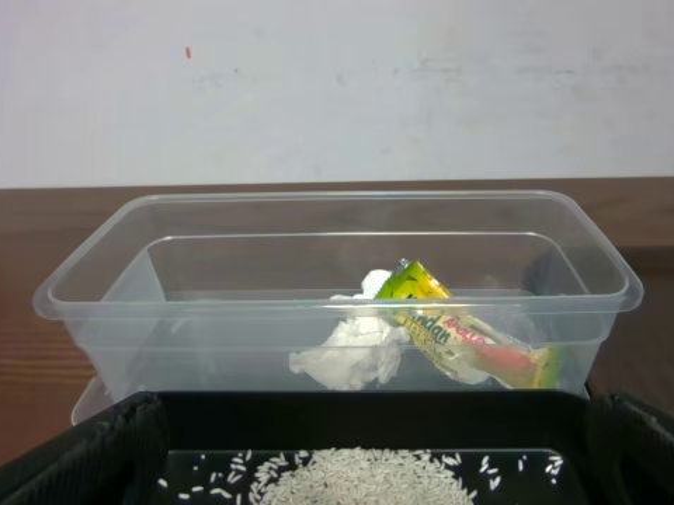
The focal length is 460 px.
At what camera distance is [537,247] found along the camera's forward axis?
0.331 meters

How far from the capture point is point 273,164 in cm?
61.5

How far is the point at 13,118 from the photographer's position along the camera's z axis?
0.606 metres

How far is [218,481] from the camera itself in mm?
259

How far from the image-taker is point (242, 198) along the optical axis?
34.1 cm

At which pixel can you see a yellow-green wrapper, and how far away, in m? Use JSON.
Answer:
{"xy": [464, 335], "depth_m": 0.232}

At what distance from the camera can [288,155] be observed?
607 millimetres

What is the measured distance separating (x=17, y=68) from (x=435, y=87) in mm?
503

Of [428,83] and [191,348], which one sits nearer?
[191,348]

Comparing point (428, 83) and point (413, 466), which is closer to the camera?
point (413, 466)

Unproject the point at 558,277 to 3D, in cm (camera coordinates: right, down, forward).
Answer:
(15.6, 1.7, 31.0)

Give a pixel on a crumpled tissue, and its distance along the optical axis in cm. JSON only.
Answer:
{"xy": [351, 349], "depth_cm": 24.4}

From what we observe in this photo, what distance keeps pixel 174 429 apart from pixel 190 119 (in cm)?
42.8

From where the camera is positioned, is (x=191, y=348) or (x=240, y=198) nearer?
(x=191, y=348)

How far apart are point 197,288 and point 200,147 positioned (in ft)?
0.940

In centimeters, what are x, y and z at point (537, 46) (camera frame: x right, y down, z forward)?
(23.7, -24.4, 52.0)

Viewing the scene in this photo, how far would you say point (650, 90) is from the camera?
0.534 meters

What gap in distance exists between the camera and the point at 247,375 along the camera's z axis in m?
0.258

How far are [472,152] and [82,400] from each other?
499mm
